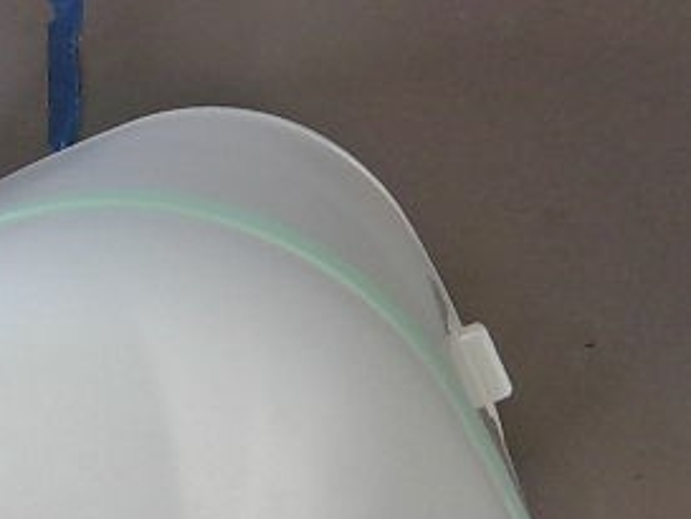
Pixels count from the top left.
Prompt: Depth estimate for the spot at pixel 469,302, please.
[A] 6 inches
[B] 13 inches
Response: B

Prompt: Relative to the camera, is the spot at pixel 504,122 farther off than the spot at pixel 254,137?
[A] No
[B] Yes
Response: B

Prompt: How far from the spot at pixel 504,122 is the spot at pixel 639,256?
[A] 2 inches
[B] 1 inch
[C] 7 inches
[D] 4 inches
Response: A

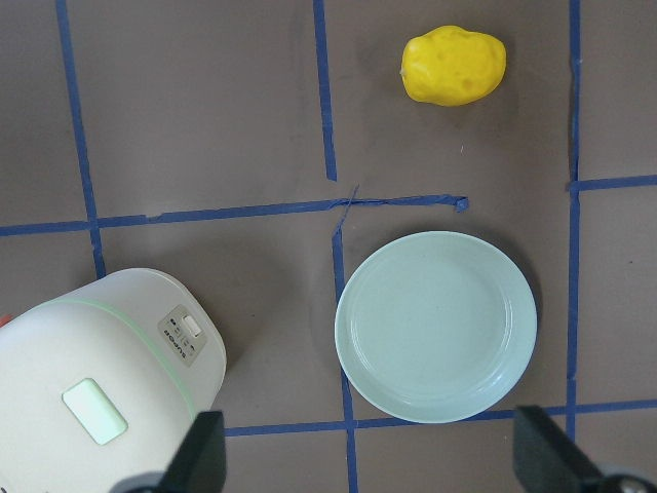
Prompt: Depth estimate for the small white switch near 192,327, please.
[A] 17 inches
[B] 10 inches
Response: A

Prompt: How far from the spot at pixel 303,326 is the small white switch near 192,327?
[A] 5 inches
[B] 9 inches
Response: A

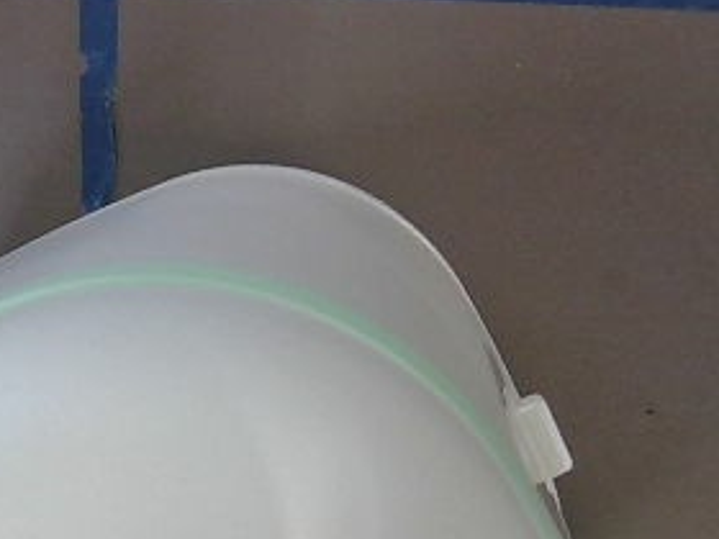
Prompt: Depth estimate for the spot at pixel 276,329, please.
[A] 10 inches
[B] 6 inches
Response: B

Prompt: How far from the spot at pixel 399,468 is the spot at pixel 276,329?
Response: 1 inch.

